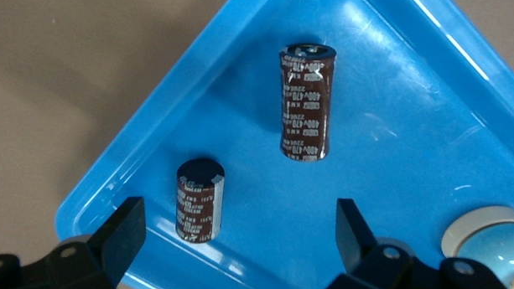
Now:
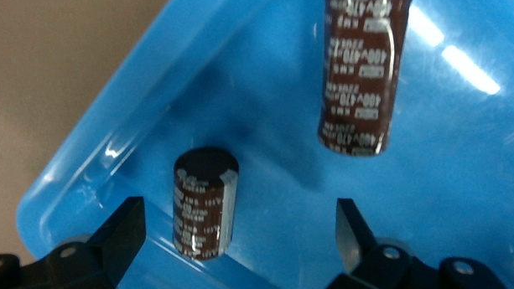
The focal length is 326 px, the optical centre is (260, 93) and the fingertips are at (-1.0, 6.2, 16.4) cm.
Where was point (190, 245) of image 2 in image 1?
[190, 232]
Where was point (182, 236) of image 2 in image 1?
[184, 226]
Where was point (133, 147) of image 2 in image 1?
[142, 161]
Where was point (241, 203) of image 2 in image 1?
[227, 199]
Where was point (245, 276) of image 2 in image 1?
[233, 258]
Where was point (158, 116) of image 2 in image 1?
[162, 138]
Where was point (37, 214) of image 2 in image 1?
[71, 217]
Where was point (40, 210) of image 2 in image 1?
[73, 214]
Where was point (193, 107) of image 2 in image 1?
[189, 130]
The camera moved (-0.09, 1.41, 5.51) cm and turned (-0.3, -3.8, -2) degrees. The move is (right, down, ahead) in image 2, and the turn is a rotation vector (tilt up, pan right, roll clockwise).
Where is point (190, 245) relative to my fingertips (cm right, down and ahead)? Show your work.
Match in image 1: (190, 232)
Lens distortion: small
With the camera's turn undone = (190, 232) rotated by (0.3, 3.8, 2) degrees = (208, 226)
Shift in y = 226 - 245 = -19 px
Pixels from centre = 226 - 93 = 133 px
Depth = (focal length · move down - pixels from centre · move ahead) / shift = (326 · 1.41 - 133 · 5.51) / (-19) = (459.66 - 732.83) / (-19) = -273.17 / (-19) = 14.4 cm
Right of the camera = (x - centre x) · depth / focal length = (190 - 260) · 14.4 / 326 = -3.1 cm
Down from the camera = (y - centre y) · depth / focal length = (245 - 93) · 14.4 / 326 = 6.7 cm
From the fingertips = (right, down, depth) - fingertips = (-3.1, 6.7, 14.4) - (-1.0, 6.2, 16.4) = (-2.1, 0.5, -2.0) cm
Between the fingers? maybe
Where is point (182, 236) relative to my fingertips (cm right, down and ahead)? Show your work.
Match in image 1: (184, 226)
Lens distortion: small
With the camera's turn undone = (184, 226) rotated by (0.3, 3.8, 2) degrees = (202, 220)
Shift in x = 202 - 182 = 20 px
Pixels from centre = 202 - 260 = -58 px
Depth = (focal length · move right - pixels from centre · move ahead) / shift = (326 · (-0.09) - (-58) · 5.51) / 20 = (-29.34 - (-319.58)) / 20 = 290.24 / 20 = 14.5 cm
Right of the camera = (x - centre x) · depth / focal length = (182 - 260) · 14.5 / 326 = -3.5 cm
Down from the camera = (y - centre y) · depth / focal length = (236 - 93) · 14.5 / 326 = 6.4 cm
From the fingertips = (right, down, depth) - fingertips = (-3.5, 6.4, 14.5) - (-1.0, 6.2, 16.4) = (-2.5, 0.2, -1.9) cm
Between the fingers? maybe
